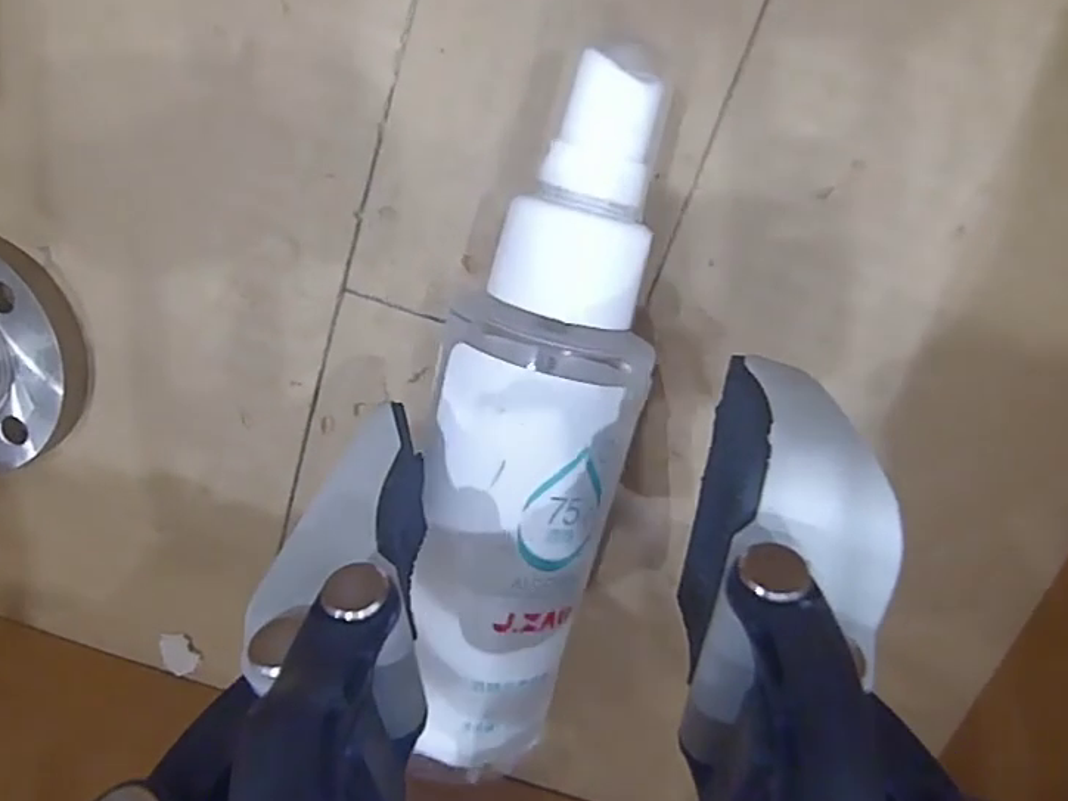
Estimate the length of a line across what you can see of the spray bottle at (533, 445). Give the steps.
Actual size ≈ 13.6 cm
Endpoints: (480, 778), (598, 50)
Size in the image = √((598 − 480)² + (778 − 50)²) = 738 px
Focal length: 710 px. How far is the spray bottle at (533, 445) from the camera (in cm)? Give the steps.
Distance = focal length × actual size / size in the image = 710 × 13.6 / 738 = 13.1 cm
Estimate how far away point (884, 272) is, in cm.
14.4
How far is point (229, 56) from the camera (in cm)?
13.6
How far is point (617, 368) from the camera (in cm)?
12.0
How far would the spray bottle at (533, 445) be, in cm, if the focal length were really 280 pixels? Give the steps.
Distance = focal length × actual size / size in the image = 280 × 13.6 / 738 = 5.2 cm
